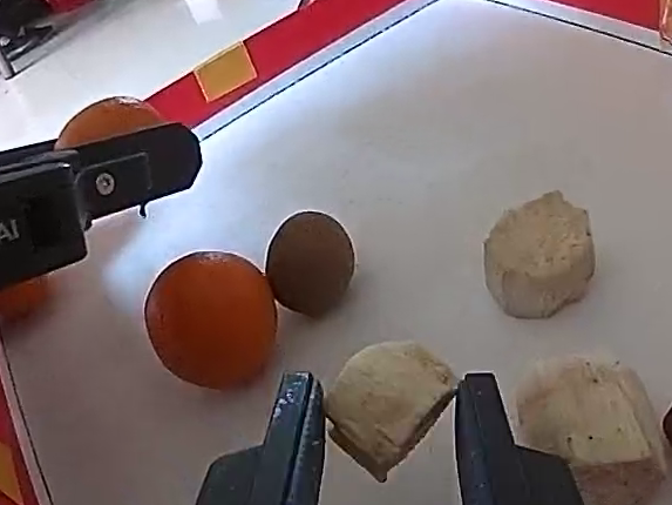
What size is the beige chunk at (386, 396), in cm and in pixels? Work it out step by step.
Actual size ≈ 2.1 cm
Opposite edges: (343, 449), (426, 349)
Size in pixels = √((426 − 343)² + (449 − 349)²) = 130 px
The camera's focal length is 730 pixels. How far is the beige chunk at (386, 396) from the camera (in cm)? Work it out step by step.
Depth = focal length × actual size / size in pixels = 730 × 2.1 / 130 = 11.8 cm
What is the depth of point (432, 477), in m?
0.145
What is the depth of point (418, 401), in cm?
11.2
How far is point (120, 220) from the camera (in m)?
0.261
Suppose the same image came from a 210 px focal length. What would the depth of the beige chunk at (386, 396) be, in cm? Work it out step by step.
Depth = focal length × actual size / size in pixels = 210 × 2.1 / 130 = 3.4 cm
